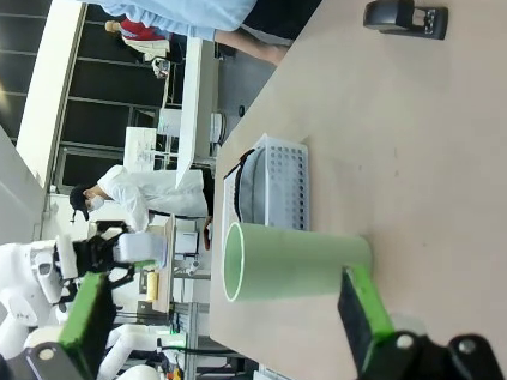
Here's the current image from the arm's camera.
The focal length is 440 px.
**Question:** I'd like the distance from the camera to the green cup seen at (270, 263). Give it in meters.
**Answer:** 0.425m.

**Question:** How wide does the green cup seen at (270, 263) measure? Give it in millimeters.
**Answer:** 72mm.

